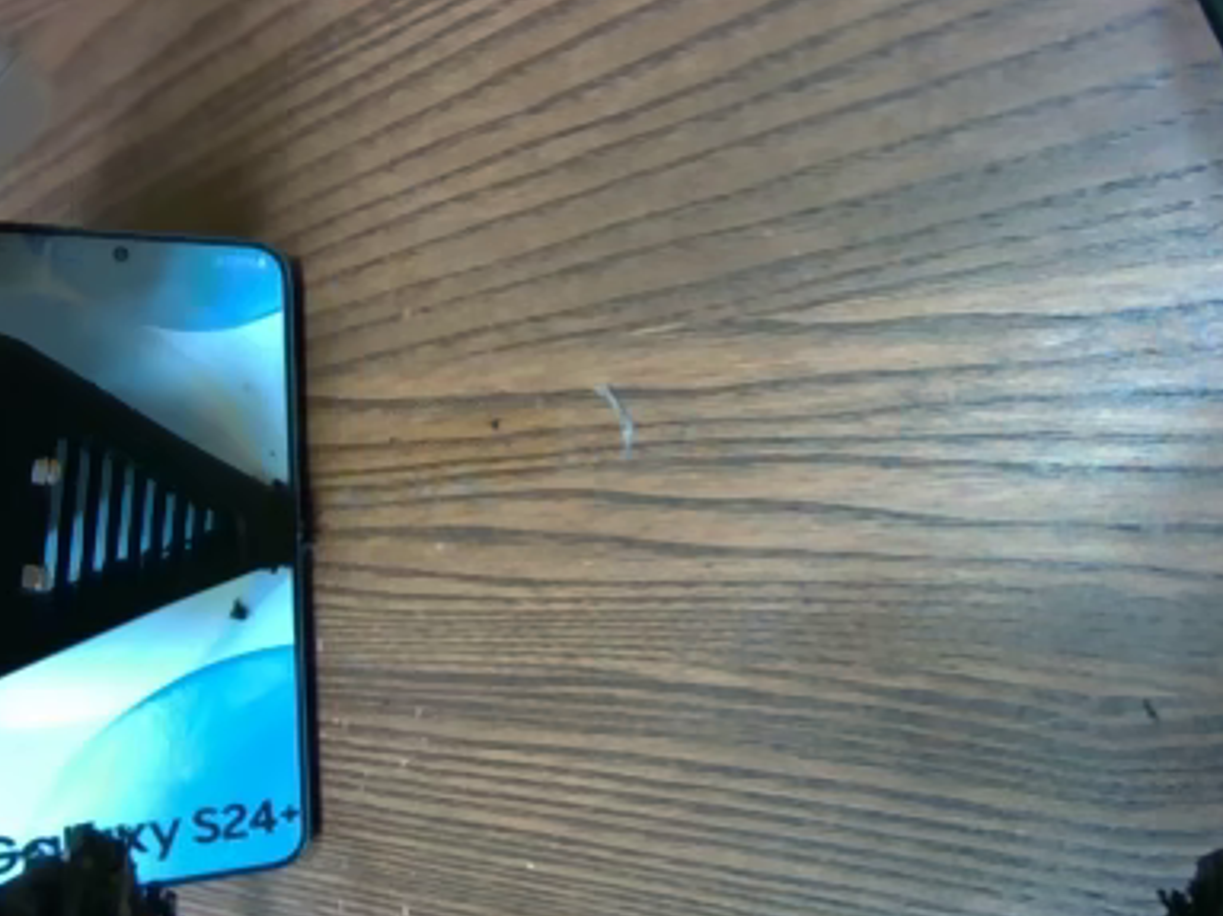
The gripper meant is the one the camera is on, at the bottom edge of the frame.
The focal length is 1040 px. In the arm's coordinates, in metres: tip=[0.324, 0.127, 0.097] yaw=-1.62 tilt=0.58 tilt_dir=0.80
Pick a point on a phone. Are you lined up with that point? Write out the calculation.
Phone: at (138, 735)
Going straight down, the gripper lands at: (947, 679)
Offset right in the image ≈ -0.188 m
Offset up in the image ≈ -0.027 m
Image right, in the arm's axes = (cos(yaw), sin(yaw)) = (cos(-1.62), sin(-1.62)) = (-0.049, -0.999)
Image up, in the arm's axes = (-sin(yaw), cos(yaw)) = (0.999, -0.049)
Move = offset right · image right + offset up · image up = -0.188 · (-0.049, -0.999) + (-0.027) · (0.999, -0.049) = (-0.018, 0.189) m
Goal = tip + move = (0.324, 0.127) + (-0.018, 0.189) = (0.306, 0.316) m
Distance to move = √((-0.018)² + 0.189²) = 0.190 m
Lined up (within 0.02 m)? 0.190 ≥ 0.02, so no
